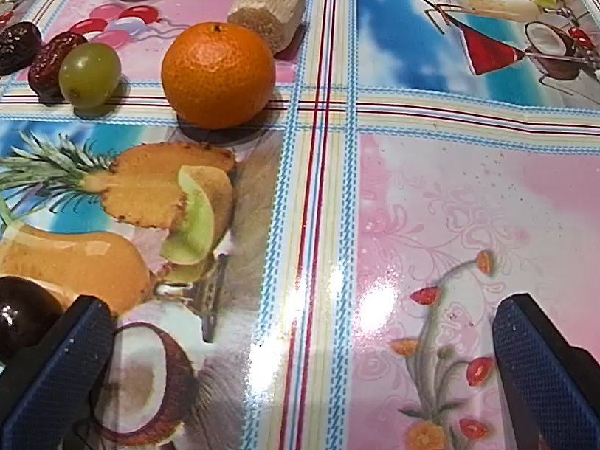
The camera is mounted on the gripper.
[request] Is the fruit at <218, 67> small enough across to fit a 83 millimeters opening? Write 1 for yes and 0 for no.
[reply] 1
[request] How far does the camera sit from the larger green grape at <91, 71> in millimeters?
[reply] 144 millimeters
